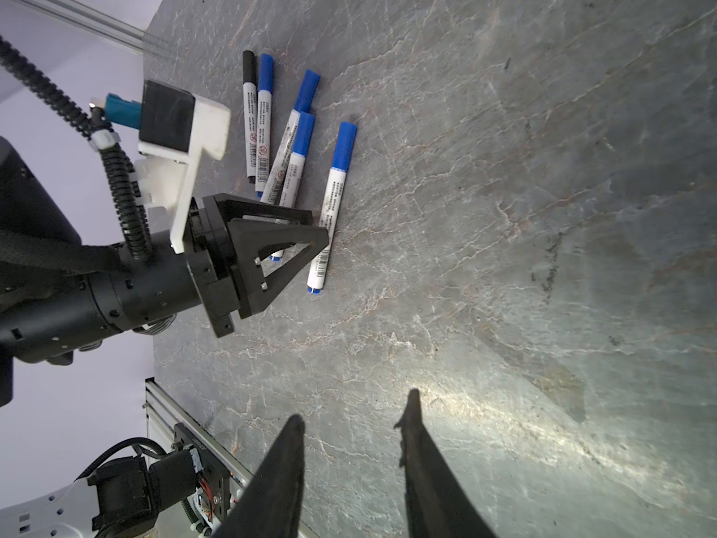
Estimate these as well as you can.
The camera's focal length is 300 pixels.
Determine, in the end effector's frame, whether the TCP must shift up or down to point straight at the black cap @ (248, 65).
up
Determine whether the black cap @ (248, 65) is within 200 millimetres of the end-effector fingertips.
no
